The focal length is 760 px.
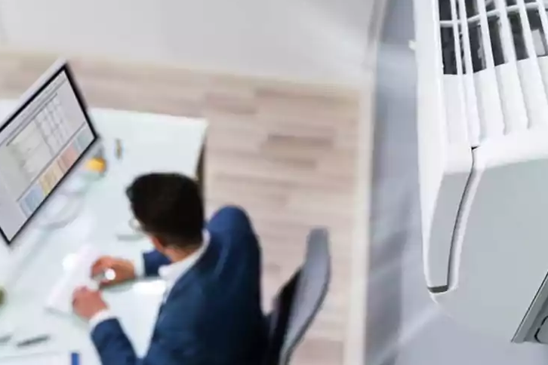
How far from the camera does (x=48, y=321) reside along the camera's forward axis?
5.65ft

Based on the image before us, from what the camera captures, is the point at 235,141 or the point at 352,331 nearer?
the point at 352,331

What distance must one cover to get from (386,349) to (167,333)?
27.4 inches

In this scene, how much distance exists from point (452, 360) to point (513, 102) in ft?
2.19

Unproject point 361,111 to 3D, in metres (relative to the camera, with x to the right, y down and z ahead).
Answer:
(0.39, -0.32, 3.45)

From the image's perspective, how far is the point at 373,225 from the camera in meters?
2.66

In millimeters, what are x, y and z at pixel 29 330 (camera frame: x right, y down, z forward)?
(-562, 340, 1698)

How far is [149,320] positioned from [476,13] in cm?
110

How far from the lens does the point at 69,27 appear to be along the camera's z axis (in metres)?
3.55

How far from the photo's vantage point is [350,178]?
10.4 ft

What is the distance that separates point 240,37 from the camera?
3492 mm

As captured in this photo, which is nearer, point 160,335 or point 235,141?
point 160,335

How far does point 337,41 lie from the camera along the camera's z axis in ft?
11.4

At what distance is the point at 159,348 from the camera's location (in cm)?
160

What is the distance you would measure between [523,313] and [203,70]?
9.48 ft

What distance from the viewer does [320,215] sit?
299 cm

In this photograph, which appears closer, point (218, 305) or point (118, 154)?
point (218, 305)

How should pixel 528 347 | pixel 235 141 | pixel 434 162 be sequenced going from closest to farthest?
pixel 434 162 < pixel 528 347 < pixel 235 141

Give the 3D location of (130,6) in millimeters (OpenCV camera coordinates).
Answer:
(-649, -798, 3440)

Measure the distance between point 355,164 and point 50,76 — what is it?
1630 mm

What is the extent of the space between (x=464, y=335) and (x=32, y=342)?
3.15ft

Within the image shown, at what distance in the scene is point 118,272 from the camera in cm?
182

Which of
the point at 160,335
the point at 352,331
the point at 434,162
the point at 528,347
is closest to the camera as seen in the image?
the point at 434,162
